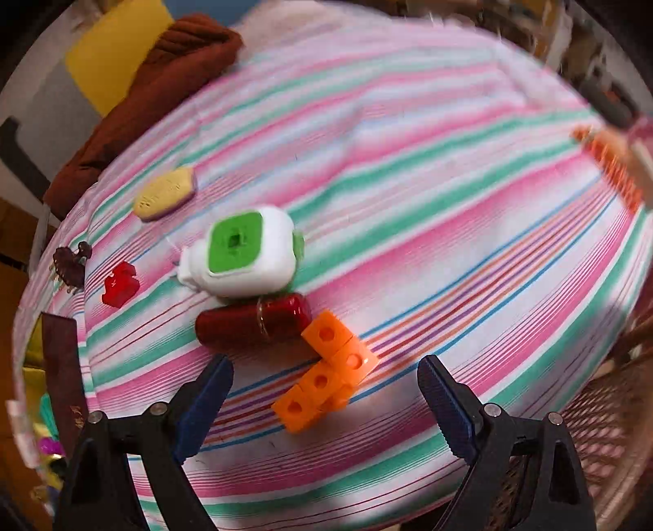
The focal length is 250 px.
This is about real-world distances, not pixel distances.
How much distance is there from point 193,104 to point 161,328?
306 millimetres

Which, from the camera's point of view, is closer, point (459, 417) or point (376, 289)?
point (459, 417)

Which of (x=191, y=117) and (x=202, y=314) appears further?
(x=191, y=117)

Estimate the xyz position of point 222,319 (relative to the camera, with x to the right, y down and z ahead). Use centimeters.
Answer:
(-5.9, 1.9, 13.5)

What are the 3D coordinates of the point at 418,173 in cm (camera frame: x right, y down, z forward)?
(7.1, -8.4, 16.6)

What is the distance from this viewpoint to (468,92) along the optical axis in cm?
18.4

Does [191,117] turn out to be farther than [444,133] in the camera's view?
Yes

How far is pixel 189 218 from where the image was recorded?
0.190 meters

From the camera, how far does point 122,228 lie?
0.208 metres

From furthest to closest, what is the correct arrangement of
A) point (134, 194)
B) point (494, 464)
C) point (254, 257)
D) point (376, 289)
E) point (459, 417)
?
point (134, 194), point (376, 289), point (254, 257), point (459, 417), point (494, 464)

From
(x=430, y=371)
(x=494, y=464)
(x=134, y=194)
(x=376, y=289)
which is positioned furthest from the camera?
(x=134, y=194)

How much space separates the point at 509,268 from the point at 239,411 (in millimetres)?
200

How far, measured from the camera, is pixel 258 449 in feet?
0.426

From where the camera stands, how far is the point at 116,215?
217 mm

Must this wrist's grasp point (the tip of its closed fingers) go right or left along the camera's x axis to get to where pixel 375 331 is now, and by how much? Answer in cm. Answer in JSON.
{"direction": "right", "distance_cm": 2.8}

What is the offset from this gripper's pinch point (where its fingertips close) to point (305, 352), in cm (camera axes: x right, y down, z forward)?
(-1.2, 0.2, 1.4)

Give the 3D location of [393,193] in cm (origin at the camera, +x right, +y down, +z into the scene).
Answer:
(4.9, -6.5, 16.4)

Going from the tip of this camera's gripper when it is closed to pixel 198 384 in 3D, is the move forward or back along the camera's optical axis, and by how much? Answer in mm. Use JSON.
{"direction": "back", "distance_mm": 47}

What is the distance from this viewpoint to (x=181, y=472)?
4.3 cm

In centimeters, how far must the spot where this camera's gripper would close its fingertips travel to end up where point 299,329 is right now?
2.0

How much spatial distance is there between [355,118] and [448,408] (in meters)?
0.229

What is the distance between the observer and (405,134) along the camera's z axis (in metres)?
0.177

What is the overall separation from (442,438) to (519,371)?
0.064m

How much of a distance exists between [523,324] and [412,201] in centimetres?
11.4

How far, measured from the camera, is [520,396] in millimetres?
110

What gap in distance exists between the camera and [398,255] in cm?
15.1

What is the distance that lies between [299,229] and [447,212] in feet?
0.339
